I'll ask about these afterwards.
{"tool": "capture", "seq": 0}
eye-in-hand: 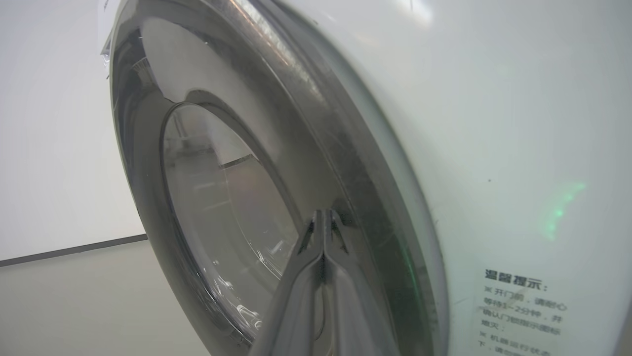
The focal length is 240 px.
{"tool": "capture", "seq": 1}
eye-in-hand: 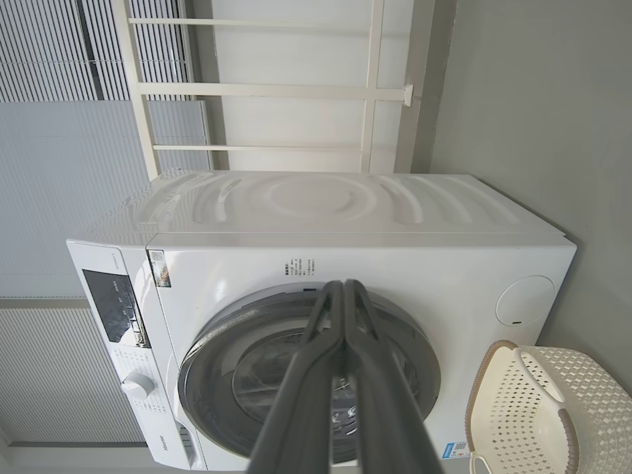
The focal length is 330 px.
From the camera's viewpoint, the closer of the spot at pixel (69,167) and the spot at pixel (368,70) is the spot at pixel (368,70).
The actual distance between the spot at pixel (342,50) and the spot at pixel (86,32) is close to 0.881 metres.
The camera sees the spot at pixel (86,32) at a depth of 1.122 metres.
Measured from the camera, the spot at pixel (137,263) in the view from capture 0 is 1.137 metres away.
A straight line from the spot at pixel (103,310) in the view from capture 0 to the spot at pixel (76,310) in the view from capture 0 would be 0.116 metres long.
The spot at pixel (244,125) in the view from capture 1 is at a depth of 1.190 metres.
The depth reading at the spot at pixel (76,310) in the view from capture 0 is 0.866 metres.
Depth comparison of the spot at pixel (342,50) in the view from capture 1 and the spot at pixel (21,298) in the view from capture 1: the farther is the spot at pixel (21,298) in the view from capture 1.
